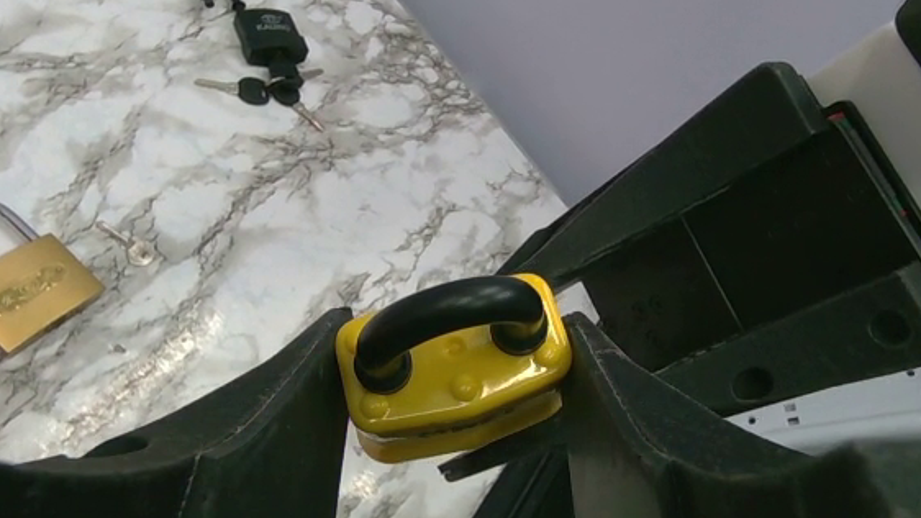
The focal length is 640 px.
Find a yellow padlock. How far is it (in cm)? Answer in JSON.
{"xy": [454, 368], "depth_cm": 11.5}
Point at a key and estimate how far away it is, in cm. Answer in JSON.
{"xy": [249, 89], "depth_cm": 57.1}
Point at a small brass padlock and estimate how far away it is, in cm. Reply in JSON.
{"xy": [35, 286], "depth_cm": 39.1}
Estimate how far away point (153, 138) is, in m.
0.500
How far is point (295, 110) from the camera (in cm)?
59.8
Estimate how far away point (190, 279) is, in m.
0.470
